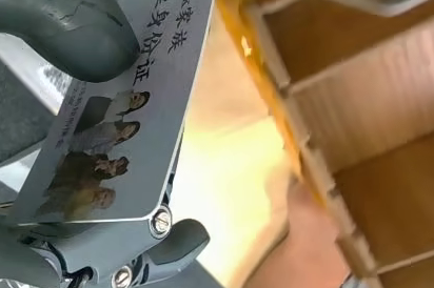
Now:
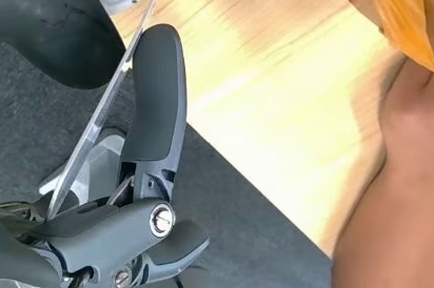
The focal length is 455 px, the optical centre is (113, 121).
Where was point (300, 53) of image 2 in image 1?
[226, 143]
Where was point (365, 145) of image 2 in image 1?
[274, 217]
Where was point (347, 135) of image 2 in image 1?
[259, 208]
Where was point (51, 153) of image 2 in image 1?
[10, 140]
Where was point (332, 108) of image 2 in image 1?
[248, 187]
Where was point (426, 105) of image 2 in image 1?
[320, 203]
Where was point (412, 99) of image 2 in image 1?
[311, 195]
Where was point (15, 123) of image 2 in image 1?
out of view
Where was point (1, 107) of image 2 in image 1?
out of view
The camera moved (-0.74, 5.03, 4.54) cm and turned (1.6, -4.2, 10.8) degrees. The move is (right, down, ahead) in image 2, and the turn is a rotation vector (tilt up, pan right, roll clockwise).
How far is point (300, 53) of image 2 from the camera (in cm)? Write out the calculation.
In image 1: (226, 143)
Lens distortion: small
Corrected for the turn = (226, 143) rotated by (-1.6, 4.2, -10.8) degrees = (265, 131)
Parallax in y = 131 - 53 = 78 px
Pixels from centre = 131 - 121 = 10 px
Depth = (focal length * move down - pixels from centre * move ahead) / parallax = (455 * 5.03 - 10 * 4.54) / 78 = (2288.65 - 45.4) / 78 = 2243.25 / 78 = 28.8 cm
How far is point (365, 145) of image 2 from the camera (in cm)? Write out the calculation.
In image 1: (274, 217)
Lens distortion: small
Corrected for the turn = (274, 217) rotated by (-1.6, 4.2, -10.8) degrees = (331, 197)
Parallax in y = 197 - 145 = 52 px
Pixels from centre = 197 - 121 = 76 px
Depth = (focal length * move down - pixels from centre * move ahead) / parallax = (455 * 5.03 - 76 * 4.54) / 52 = (2288.65 - 345.04) / 52 = 1943.61 / 52 = 37.4 cm
